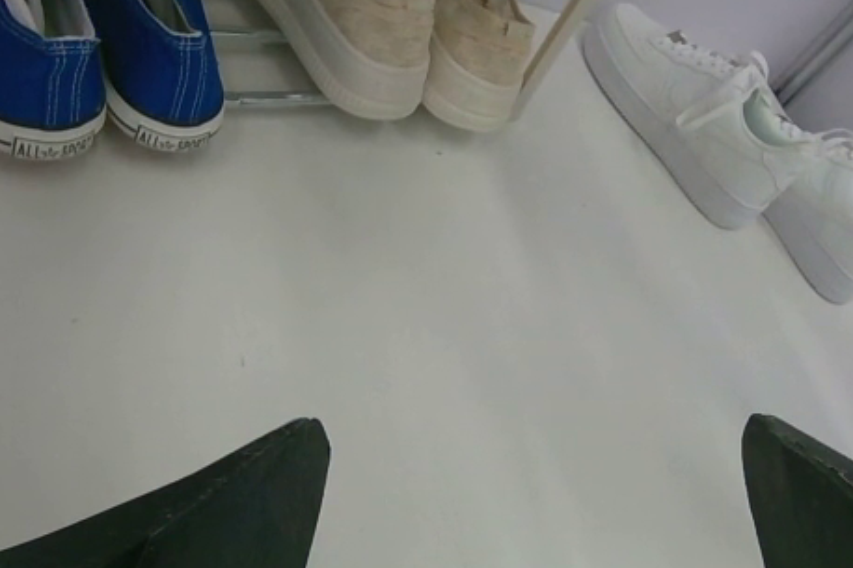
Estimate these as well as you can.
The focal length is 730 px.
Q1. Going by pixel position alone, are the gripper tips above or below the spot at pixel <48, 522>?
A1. The gripper tips appear above the spot at pixel <48, 522> in the picture.

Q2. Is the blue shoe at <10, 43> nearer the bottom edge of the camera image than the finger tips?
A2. No.

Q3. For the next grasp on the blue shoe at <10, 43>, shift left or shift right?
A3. I'd say left.

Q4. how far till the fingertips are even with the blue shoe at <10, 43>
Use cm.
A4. Around 24.8cm to go.

